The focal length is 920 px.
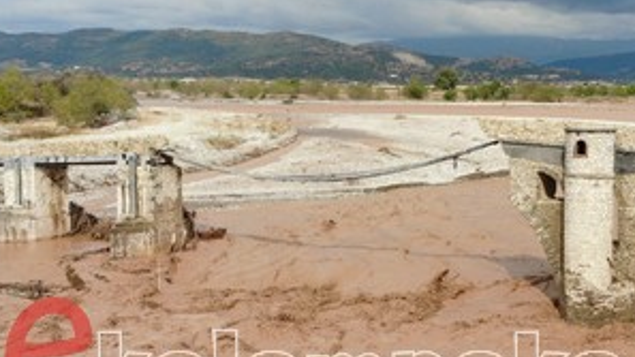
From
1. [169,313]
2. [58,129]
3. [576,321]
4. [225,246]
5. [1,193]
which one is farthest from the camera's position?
[58,129]

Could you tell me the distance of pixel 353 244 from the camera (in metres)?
26.0

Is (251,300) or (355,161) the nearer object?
(251,300)

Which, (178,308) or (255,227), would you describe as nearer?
(178,308)

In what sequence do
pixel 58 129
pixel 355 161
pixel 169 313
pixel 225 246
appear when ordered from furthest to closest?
pixel 58 129, pixel 355 161, pixel 225 246, pixel 169 313

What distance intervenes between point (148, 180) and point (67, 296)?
4.55 m

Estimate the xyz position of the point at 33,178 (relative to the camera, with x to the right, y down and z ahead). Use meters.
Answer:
(-8.42, 0.02, 28.18)

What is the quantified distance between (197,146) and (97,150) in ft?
69.1

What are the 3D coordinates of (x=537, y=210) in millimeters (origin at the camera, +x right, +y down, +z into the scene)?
(4174, 608, 17249)

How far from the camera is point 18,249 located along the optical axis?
27441 millimetres

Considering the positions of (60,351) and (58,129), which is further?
(58,129)

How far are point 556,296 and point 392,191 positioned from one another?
17989 millimetres

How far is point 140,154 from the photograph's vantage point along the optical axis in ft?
81.7

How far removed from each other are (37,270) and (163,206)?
144 inches

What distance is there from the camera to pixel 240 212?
106 ft

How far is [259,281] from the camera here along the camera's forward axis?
22.8 metres

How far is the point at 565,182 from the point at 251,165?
31.4m

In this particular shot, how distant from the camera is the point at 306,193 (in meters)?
36.1

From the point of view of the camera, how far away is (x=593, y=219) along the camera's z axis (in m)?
15.9

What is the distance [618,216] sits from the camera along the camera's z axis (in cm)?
1603

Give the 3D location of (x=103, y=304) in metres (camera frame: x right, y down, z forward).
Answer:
(-4.76, 2.83, 21.01)

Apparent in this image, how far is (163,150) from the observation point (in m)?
25.1

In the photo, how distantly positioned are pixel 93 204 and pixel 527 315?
21937 millimetres
